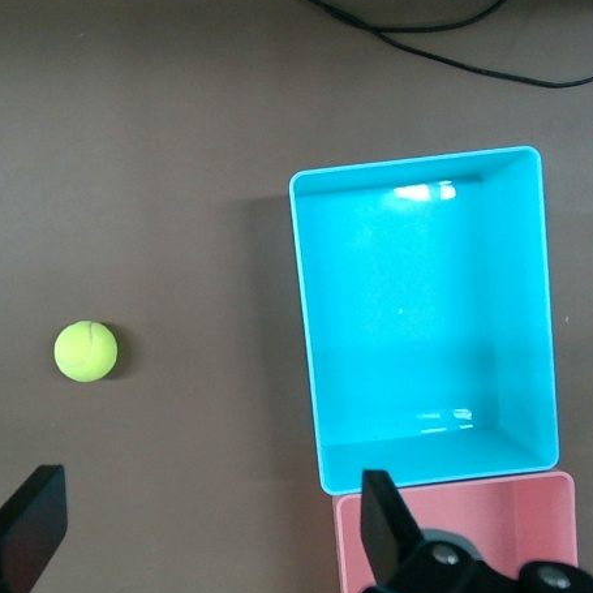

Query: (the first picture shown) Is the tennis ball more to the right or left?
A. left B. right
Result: A.
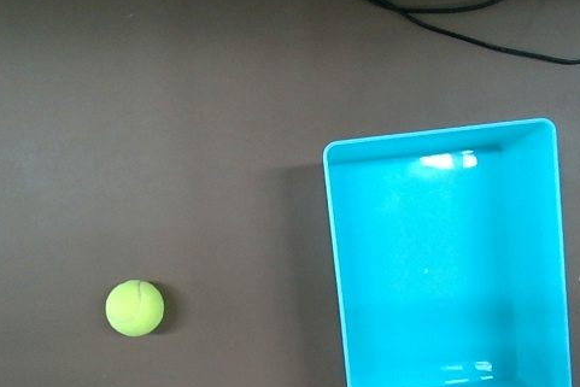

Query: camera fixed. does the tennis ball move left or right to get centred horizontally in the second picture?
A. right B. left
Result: A.
